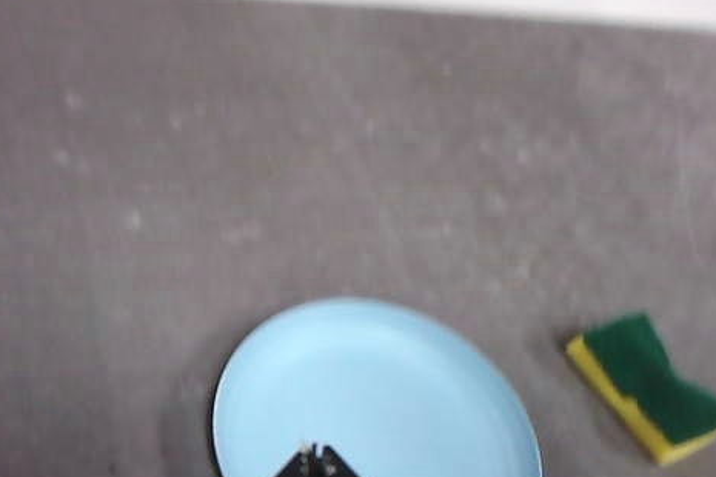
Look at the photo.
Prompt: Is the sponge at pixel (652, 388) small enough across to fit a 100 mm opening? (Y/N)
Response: Y

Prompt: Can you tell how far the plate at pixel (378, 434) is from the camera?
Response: 435 mm

